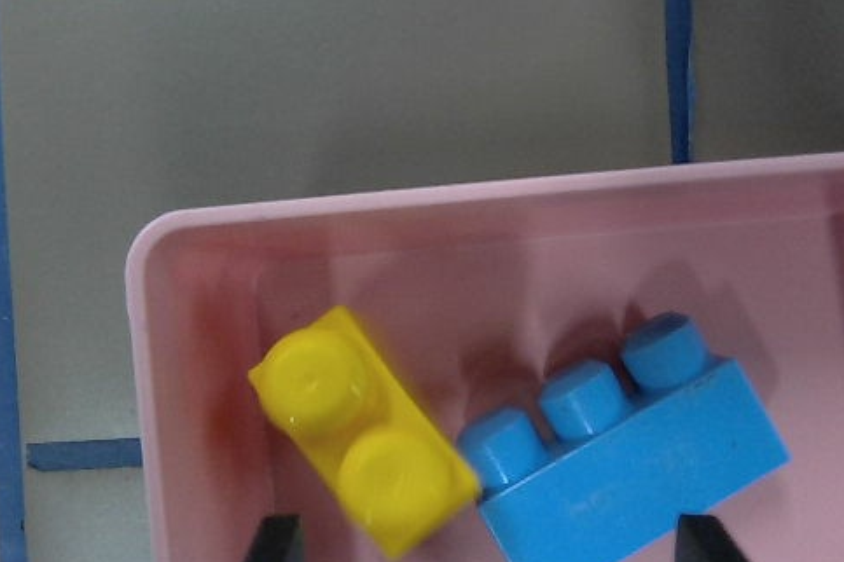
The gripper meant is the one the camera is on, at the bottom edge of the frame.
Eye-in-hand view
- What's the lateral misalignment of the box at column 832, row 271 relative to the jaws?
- 131 mm right, more or less.
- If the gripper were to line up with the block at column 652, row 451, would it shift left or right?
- I'd say right.
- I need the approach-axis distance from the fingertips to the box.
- 140 mm or so.
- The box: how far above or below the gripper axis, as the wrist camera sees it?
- 35 mm up relative to the gripper axis.
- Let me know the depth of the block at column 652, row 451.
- That's 257 mm.
